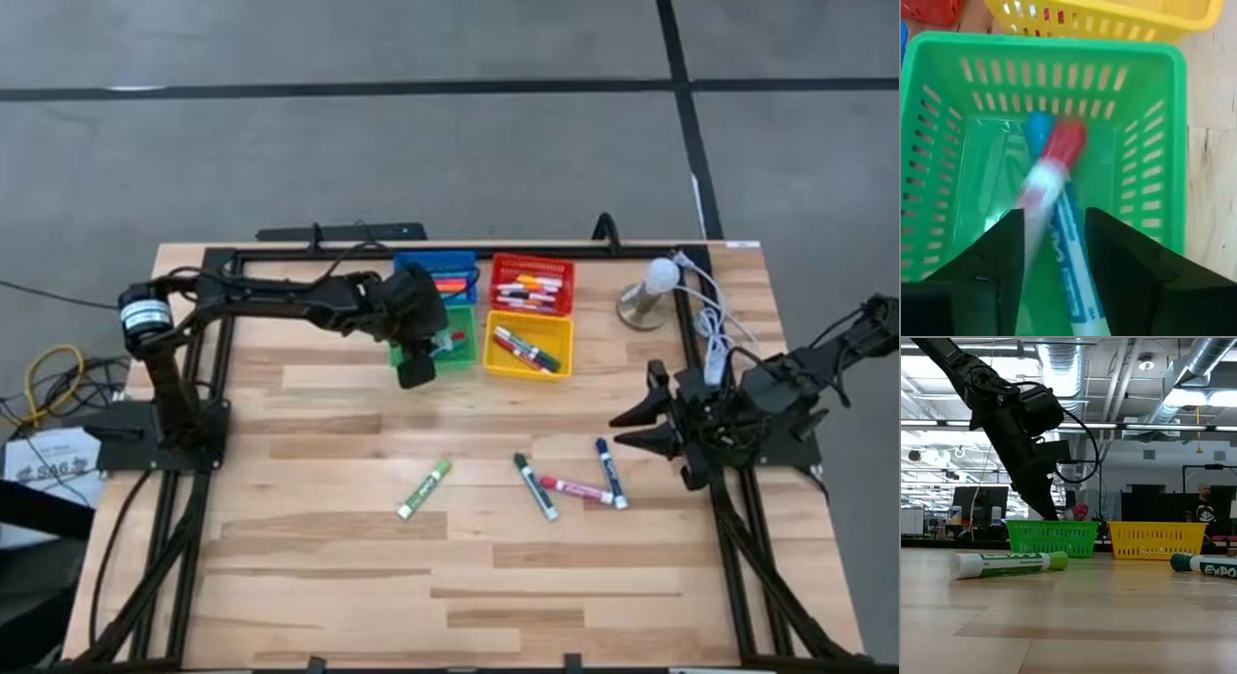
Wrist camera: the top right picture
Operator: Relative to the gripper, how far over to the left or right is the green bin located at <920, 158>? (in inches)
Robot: Just about 2.3 inches left.
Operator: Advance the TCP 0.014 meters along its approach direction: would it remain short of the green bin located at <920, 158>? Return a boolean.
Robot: True
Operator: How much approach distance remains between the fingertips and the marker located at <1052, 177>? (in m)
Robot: 0.035 meters ahead.
